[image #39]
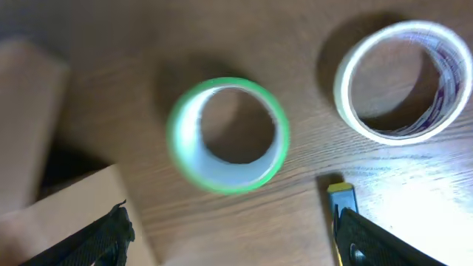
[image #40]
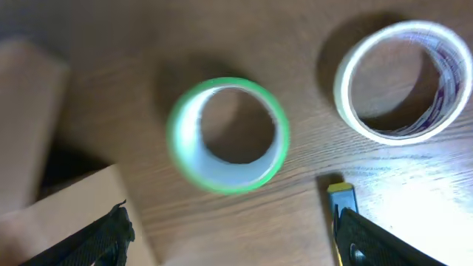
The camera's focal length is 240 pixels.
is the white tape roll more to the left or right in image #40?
right
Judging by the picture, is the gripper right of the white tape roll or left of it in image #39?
left
